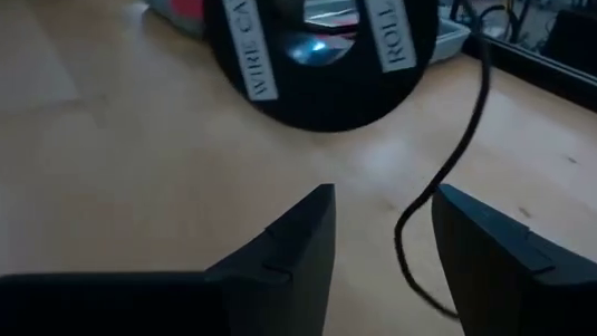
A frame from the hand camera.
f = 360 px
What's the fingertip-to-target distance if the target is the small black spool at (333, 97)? 1.3 in
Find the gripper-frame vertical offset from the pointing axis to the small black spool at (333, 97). up by 1.1 in
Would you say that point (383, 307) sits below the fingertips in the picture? yes
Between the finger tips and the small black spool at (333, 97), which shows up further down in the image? the finger tips
